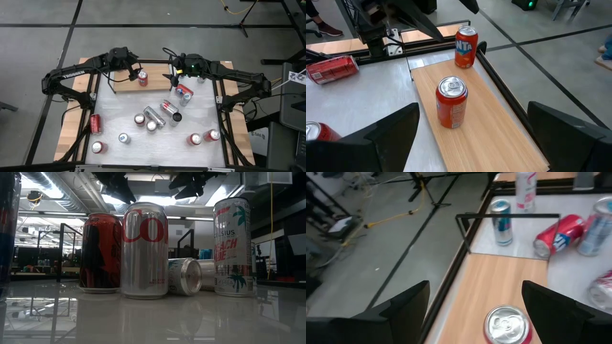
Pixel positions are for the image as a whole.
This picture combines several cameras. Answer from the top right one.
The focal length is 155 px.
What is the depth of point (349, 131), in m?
0.399
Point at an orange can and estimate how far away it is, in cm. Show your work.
Position in the image: (466, 47)
Opposite edges: (464, 68), (467, 26)
Apparent size = sqrt((467 - 464)**2 + (68 - 26)**2) = 42 px
Real size ~ 12.6 cm
Distance = focal length * real size / apparent size = 155 * 12.6 / 42 = 46.5 cm
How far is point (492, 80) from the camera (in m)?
0.542
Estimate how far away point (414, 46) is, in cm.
63.5
